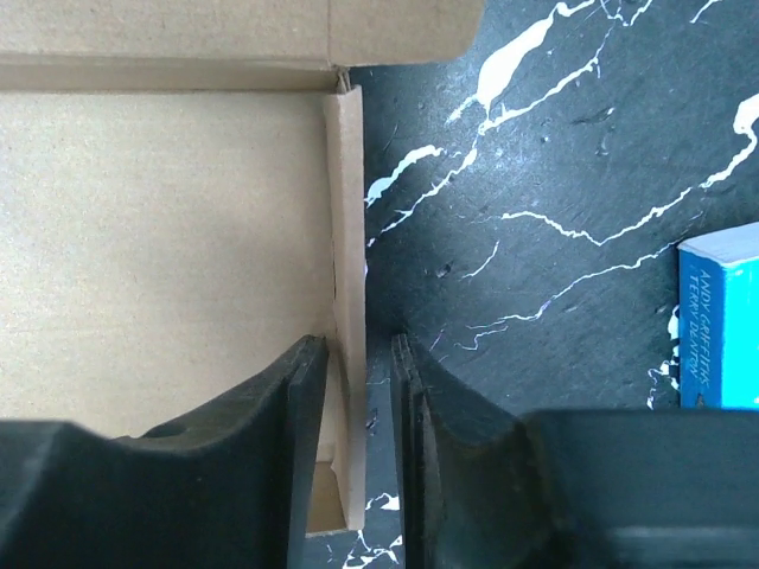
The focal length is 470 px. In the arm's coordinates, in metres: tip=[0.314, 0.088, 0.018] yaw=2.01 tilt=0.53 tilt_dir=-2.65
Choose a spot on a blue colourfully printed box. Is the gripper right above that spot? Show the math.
Blue colourfully printed box: pixel (718, 261)
Spot straight below the gripper: (355, 341)
Offset right in the picture ≈ 0.099 m
Offset up in the picture ≈ 0.032 m
Picture right, in the arm's axes = (cos(yaw), sin(yaw)) = (cos(2.01), sin(2.01)) = (-0.425, 0.905)
Picture up, in the arm's axes = (-sin(yaw), cos(yaw)) = (-0.905, -0.425)
Move = offset right · picture right + offset up · picture up = 0.099 · (-0.425, 0.905) + 0.032 · (-0.905, -0.425) = (-0.071, 0.076) m
Goal = tip + move = (0.314, 0.088) + (-0.071, 0.076) = (0.243, 0.164) m
Length of the move = √((-0.071)² + 0.076²) = 0.104 m
Lined up (within 0.02 m)? 0.104 ≥ 0.02, so no
